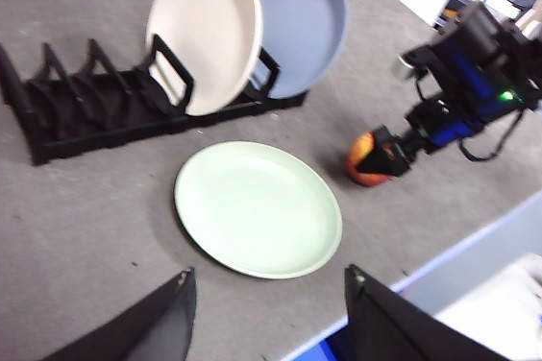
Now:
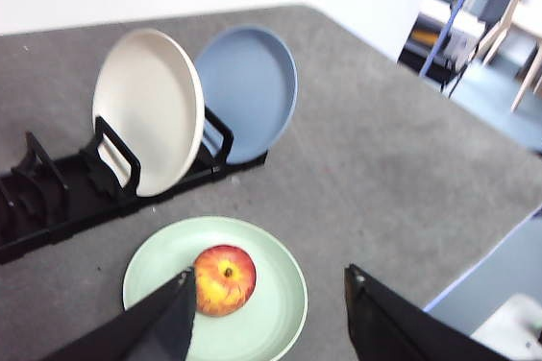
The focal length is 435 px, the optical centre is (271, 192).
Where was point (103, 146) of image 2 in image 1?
[155, 66]
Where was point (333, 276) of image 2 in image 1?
[363, 212]
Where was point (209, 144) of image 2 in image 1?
[253, 80]
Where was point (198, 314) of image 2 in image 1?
[240, 226]
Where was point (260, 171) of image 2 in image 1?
[298, 112]
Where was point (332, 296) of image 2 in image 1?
[361, 228]
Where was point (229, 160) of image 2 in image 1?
[271, 95]
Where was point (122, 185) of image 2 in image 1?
[172, 103]
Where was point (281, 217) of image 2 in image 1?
[316, 154]
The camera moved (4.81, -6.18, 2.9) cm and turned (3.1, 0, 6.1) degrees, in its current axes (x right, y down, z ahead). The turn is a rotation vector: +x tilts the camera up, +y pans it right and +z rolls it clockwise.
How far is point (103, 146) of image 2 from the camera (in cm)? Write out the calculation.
Match in image 1: (155, 66)
Lens distortion: small
With the camera's turn undone = (155, 66) rotated by (-3.1, 0, -6.1) degrees = (145, 104)
Parallax in x = 145 - 103 = 42 px
Pixels from centre = 145 - 271 = -126 px
Depth = (focal length · move right - pixels from centre · move ahead) / parallax = (435 · 4.81 - (-126) · 2.9) / 42 = (2092.35 - (-365.4)) / 42 = 2457.75 / 42 = 58.5 cm
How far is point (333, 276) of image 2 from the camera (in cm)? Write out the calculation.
Match in image 1: (363, 212)
Lens distortion: small
With the camera's turn undone = (363, 212) rotated by (-3.1, 0, -6.1) degrees = (366, 226)
Parallax in y = 226 - 276 = -50 px
Pixels from centre = 226 - 192 = 34 px
Depth = (focal length · move down - pixels from centre · move ahead) / parallax = (435 · (-6.18) - 34 · 2.9) / (-50) = (-2688.3 - 98.6) / (-50) = -2786.9 / (-50) = 55.7 cm
